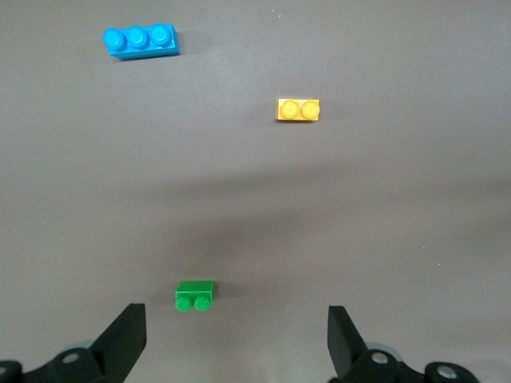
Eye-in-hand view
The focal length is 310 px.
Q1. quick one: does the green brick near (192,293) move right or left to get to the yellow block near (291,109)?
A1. right

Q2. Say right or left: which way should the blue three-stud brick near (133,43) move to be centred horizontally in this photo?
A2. right

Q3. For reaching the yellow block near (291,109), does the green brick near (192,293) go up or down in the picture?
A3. up

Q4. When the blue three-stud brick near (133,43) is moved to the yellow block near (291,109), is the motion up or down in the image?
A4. down

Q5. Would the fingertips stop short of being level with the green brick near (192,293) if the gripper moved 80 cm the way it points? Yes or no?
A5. no

